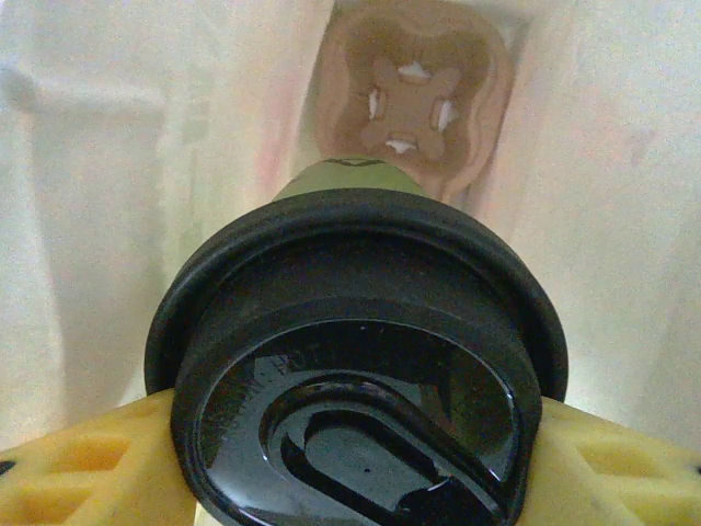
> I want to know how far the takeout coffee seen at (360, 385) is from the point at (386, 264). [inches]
about 0.8 in
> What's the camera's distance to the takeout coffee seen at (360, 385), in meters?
about 0.072 m
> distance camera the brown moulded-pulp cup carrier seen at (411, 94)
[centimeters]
about 27.9 cm
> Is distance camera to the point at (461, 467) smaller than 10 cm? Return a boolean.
true
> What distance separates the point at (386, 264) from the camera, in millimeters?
about 72 mm
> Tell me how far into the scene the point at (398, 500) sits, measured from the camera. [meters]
about 0.081 m
